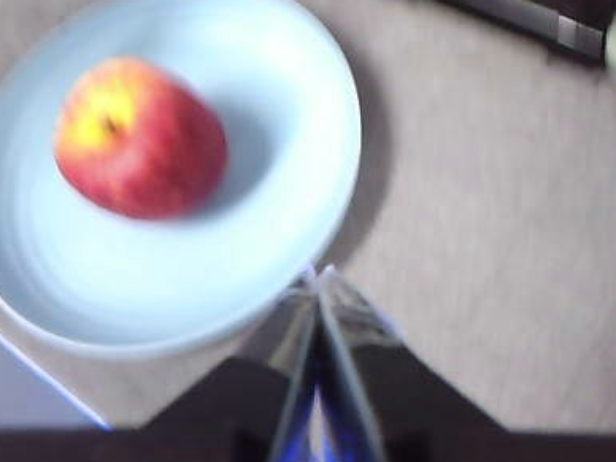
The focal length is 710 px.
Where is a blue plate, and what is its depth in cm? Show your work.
Pixel: (277, 92)
Edge pixels: (8, 307), (320, 20)
Apparent size = √((320 − 8)² + (307 − 20)²) = 424 px
Actual size ≈ 20.3 cm
Distance from the camera = focal length × actual size / apparent size = 710 × 20.3 / 424 = 34.0 cm
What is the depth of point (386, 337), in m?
0.105
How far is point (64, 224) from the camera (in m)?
0.361
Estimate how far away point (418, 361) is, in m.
0.097
